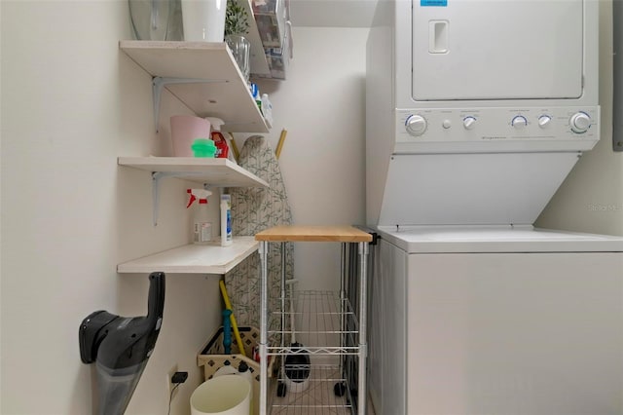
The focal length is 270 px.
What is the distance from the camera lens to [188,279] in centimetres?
141

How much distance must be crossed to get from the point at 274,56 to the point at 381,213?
1189 millimetres

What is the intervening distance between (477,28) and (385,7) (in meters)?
0.41

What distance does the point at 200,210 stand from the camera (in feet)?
5.16

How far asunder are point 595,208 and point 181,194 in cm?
190

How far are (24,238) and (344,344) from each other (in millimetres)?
1646

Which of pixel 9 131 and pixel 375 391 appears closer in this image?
pixel 9 131

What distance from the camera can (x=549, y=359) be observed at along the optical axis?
0.88m

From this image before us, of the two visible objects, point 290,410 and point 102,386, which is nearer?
point 102,386

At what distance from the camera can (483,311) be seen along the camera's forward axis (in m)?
0.89

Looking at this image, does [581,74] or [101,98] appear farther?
[581,74]

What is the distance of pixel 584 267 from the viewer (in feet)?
2.90

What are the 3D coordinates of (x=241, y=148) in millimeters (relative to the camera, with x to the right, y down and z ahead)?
(-516, -436, 1995)

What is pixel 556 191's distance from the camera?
4.39 ft

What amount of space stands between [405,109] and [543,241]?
26.8 inches

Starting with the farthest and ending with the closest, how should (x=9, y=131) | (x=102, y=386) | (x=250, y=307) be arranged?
(x=250, y=307)
(x=102, y=386)
(x=9, y=131)

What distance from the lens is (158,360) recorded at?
3.65ft

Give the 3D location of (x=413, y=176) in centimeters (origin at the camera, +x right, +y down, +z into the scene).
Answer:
(48, -14, 126)

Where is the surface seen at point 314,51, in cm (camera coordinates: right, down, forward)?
(3, -118, 203)

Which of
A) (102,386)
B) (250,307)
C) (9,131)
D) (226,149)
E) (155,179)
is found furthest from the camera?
(250,307)

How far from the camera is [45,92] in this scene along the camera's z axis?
2.04ft

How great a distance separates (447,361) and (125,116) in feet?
4.42

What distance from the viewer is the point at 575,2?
1.10 metres
